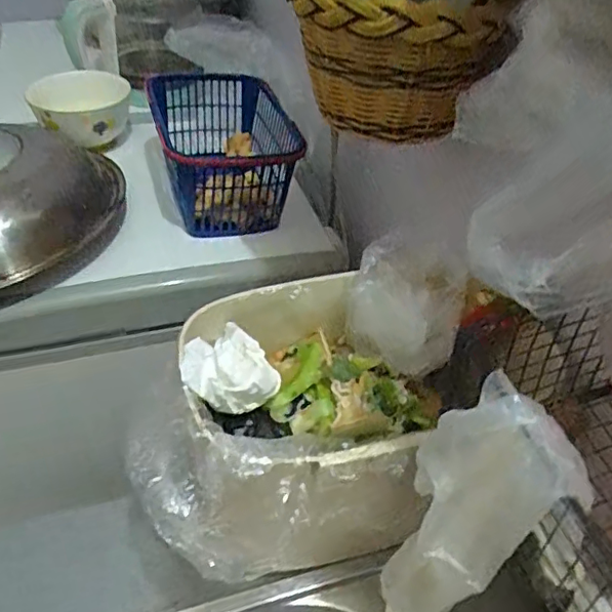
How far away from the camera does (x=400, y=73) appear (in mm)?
385

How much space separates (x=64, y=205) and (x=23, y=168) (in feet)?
0.164

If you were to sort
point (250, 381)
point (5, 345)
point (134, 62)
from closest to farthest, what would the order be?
point (250, 381)
point (5, 345)
point (134, 62)

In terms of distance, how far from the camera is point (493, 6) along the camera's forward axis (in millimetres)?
348

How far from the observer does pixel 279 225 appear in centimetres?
71.0

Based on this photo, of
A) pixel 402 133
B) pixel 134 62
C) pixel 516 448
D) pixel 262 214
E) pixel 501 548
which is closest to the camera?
pixel 516 448

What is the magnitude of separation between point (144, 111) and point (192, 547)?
2.381ft

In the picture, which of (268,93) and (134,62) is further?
(134,62)

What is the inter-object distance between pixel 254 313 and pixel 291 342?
4.9 centimetres

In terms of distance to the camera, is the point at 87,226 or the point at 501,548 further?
the point at 87,226

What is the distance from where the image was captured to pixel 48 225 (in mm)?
583

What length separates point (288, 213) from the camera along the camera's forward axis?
0.704 metres

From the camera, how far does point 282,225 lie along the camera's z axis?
0.710 meters

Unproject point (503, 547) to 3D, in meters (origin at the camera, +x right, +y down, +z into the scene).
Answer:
(0.084, 0.103, 0.246)

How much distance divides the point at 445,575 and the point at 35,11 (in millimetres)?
1198

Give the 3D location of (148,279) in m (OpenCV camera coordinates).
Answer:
(-0.165, -0.028, 0.607)

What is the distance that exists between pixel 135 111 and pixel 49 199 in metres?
0.328

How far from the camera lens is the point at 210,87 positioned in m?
0.771

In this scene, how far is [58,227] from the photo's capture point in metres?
0.586

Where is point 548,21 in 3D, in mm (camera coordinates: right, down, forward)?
(113, -133, 271)

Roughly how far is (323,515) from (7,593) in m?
0.297

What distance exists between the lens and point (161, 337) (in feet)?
2.132

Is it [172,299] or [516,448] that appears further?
[172,299]
